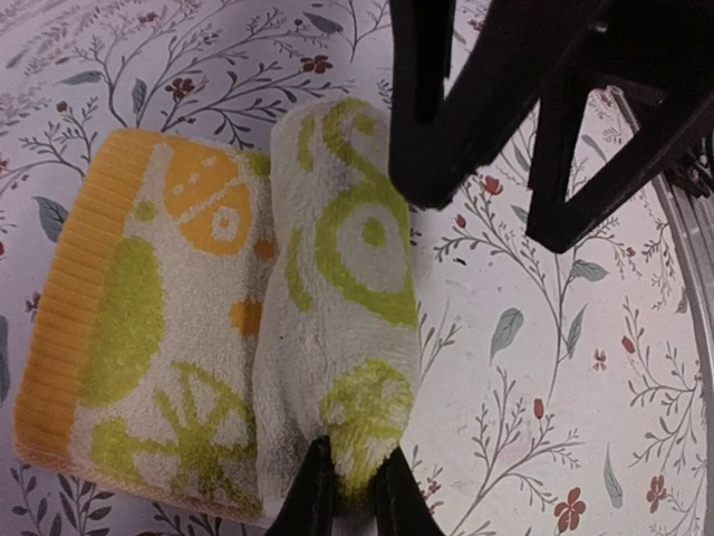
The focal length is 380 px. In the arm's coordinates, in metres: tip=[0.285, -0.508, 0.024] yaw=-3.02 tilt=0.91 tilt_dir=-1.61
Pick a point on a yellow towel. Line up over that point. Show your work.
Yellow towel: pixel (132, 402)
Spot straight below the gripper: (341, 451)
Gap right in the picture: about -0.065 m
Gap up in the picture: about 0.009 m
Picture right, in the arm's axes = (cos(yaw), sin(yaw)) = (cos(-3.02), sin(-3.02)) = (-0.993, -0.121)
Picture up, in the arm's axes = (-sin(yaw), cos(yaw)) = (0.121, -0.993)
Move = gap right * picture right + gap up * picture up = -0.065 * (-0.993, -0.121) + 0.009 * (0.121, -0.993) = (0.066, -0.001) m
Goal = tip + move = (0.285, -0.508) + (0.066, -0.001) = (0.351, -0.509) m
Length of the move = sqrt(0.066^2 + (-0.001)^2) = 0.066 m
Already lined up (within 0.02 m)? 0.066 >= 0.02, so no
